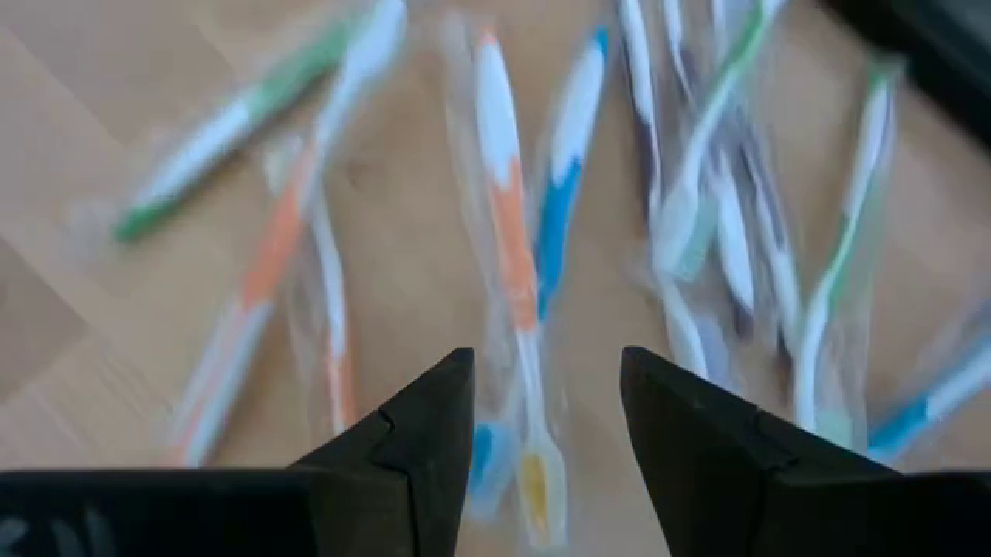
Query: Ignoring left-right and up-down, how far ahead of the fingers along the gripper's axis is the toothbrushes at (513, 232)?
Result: around 8.0 centimetres
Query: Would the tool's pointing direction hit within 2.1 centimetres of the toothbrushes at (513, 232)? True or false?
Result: true
